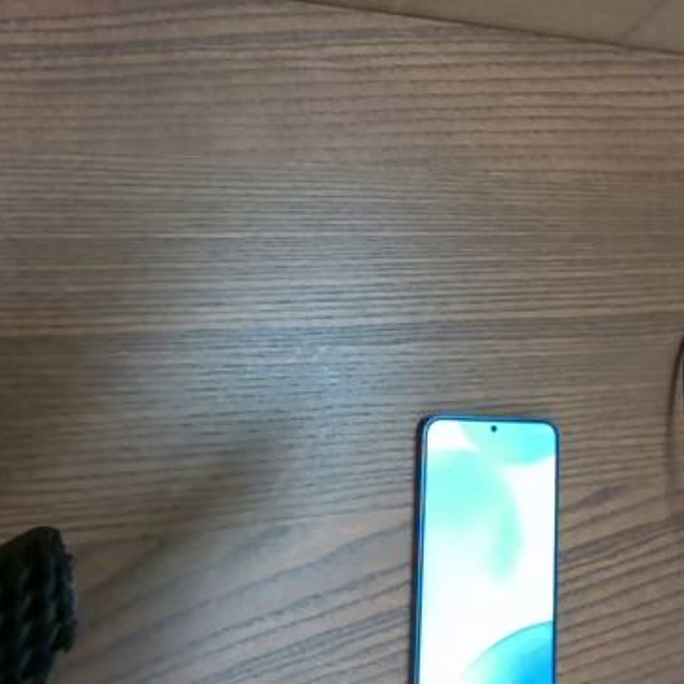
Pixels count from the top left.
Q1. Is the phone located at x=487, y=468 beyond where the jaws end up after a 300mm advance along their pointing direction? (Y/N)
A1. N

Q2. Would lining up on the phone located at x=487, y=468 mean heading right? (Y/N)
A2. Y

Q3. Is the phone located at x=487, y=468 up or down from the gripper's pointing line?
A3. down

